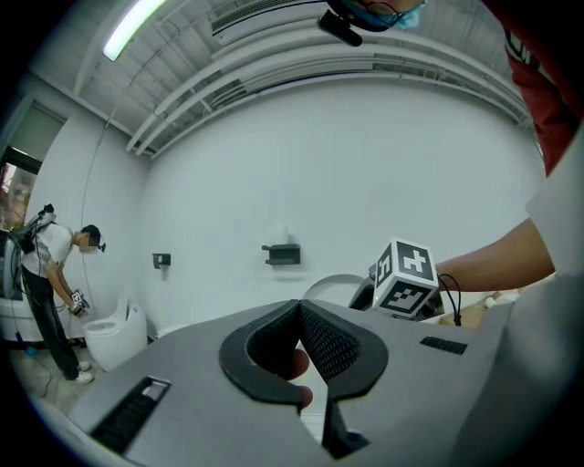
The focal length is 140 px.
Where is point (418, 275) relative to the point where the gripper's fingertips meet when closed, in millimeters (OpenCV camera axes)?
(138, -2, 17)

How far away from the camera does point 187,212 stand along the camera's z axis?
0.924 m

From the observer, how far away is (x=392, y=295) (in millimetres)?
143

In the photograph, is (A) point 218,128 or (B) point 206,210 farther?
(A) point 218,128

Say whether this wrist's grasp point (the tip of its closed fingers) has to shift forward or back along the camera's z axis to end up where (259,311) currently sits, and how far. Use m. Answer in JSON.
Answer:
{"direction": "back", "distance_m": 0.021}

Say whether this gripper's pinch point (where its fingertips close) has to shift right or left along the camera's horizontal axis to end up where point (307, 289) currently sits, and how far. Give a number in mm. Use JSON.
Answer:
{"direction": "right", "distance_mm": 36}

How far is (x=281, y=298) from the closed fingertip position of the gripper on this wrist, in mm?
638

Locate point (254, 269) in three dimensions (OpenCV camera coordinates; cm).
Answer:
(-22.5, 20.7, 72.7)

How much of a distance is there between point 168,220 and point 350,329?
1494mm

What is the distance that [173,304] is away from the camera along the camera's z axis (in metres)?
0.835

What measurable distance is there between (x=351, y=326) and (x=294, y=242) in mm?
640

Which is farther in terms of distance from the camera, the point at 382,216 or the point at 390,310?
the point at 382,216

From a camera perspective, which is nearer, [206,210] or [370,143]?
[370,143]

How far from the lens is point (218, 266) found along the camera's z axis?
0.781 m

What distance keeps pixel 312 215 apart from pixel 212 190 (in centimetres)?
75.0

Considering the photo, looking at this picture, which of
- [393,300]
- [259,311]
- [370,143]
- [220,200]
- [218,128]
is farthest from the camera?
[218,128]

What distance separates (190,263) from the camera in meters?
0.841

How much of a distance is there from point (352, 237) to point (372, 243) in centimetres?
10.4

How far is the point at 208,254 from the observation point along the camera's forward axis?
812mm

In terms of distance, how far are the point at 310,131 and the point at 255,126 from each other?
472 mm

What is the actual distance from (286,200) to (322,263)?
1.265 feet

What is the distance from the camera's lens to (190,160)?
1.041 meters

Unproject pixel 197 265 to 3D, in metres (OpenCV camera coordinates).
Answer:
(-0.673, 0.234, 0.822)

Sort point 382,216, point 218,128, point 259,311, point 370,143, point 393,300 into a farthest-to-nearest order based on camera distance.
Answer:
point 218,128, point 370,143, point 382,216, point 393,300, point 259,311

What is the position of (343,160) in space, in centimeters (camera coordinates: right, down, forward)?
(27.7, -40.8, 71.5)

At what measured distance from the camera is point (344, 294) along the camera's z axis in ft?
1.485

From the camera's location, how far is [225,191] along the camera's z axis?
858mm
